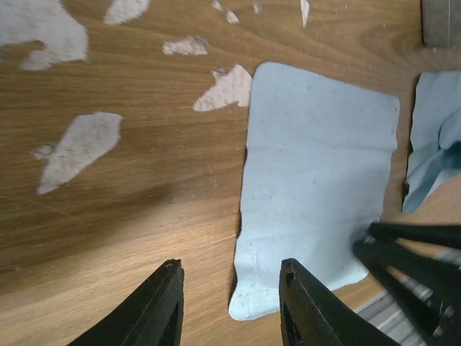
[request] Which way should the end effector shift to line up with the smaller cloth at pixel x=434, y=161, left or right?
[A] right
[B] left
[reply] [A] right
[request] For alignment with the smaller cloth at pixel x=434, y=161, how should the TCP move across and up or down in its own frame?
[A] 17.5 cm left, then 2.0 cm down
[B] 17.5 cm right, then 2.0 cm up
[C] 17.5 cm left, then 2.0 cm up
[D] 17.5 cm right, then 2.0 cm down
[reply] [D] 17.5 cm right, then 2.0 cm down
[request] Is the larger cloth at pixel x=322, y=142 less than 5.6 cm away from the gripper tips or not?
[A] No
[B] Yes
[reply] [A] No
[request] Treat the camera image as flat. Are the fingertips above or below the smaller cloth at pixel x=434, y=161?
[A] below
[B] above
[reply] [A] below
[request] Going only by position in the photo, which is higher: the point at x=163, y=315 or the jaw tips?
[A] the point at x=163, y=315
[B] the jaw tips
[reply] [B] the jaw tips
